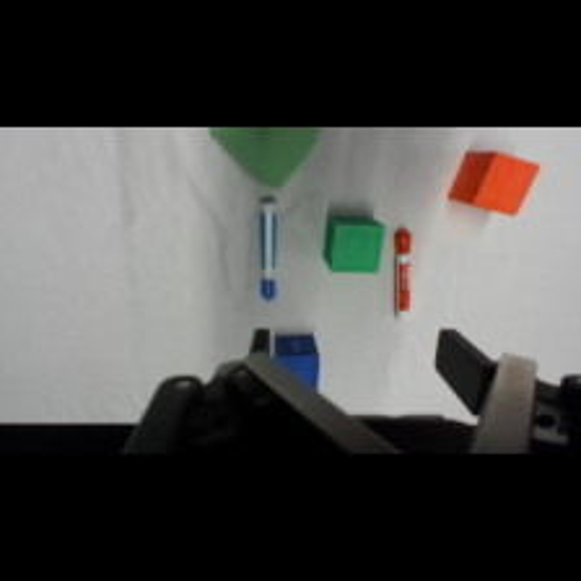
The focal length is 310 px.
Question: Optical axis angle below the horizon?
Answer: about 69°

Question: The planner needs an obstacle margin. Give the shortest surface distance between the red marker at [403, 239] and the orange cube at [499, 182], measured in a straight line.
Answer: about 2.2 inches

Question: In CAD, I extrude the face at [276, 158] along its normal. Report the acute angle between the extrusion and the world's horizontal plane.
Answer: about 49°

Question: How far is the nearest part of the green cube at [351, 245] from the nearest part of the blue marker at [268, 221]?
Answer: about 2.2 inches

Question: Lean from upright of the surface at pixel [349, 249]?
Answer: about 89°

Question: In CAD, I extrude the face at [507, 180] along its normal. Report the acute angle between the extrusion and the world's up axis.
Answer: about 4°

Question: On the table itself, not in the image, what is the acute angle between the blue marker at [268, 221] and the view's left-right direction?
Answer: about 88°

